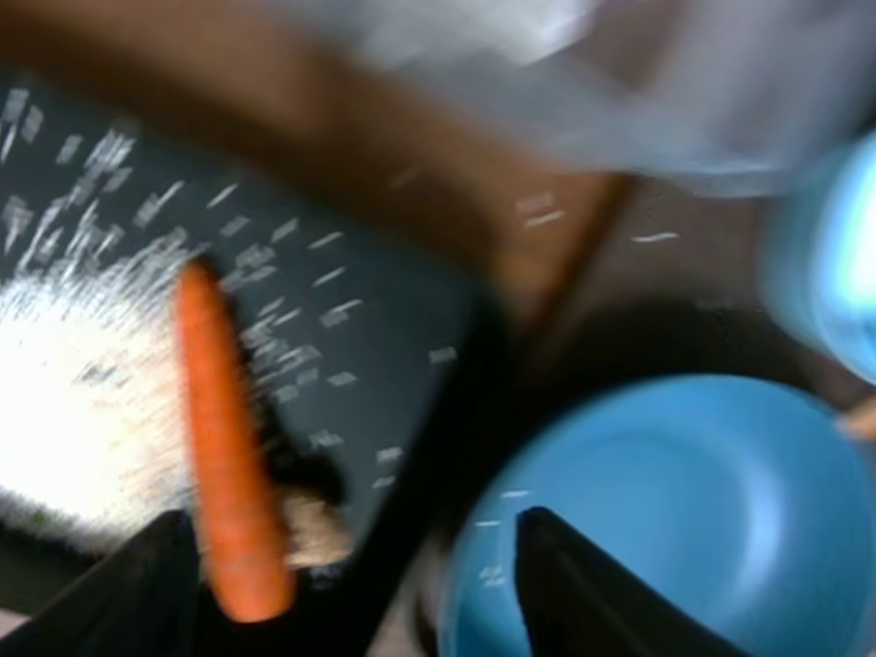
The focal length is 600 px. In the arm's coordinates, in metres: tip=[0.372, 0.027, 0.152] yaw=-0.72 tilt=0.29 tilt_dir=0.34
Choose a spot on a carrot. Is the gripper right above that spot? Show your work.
Carrot: pixel (239, 522)
Where the gripper would land: (298, 332)
Error right in the picture ≈ -0.025 m
Error up in the picture ≈ -0.064 m
Picture right, in the arm's axes = (cos(yaw), sin(yaw)) = (cos(-0.72), sin(-0.72)) = (0.752, -0.659)
Picture up, in the arm's axes = (-sin(yaw), cos(yaw)) = (0.659, 0.752)
Move = error right · picture right + error up · picture up = -0.025 · (0.752, -0.659) + (-0.064) · (0.659, 0.752) = (-0.061, -0.032) m
Target = tip + move = (0.372, 0.027) + (-0.061, -0.032) = (0.311, -0.005) m
Distance to move = √((-0.061)² + (-0.032)²) = 0.069 m
Lined up (within 0.02 m)? 0.069 ≥ 0.02, so no
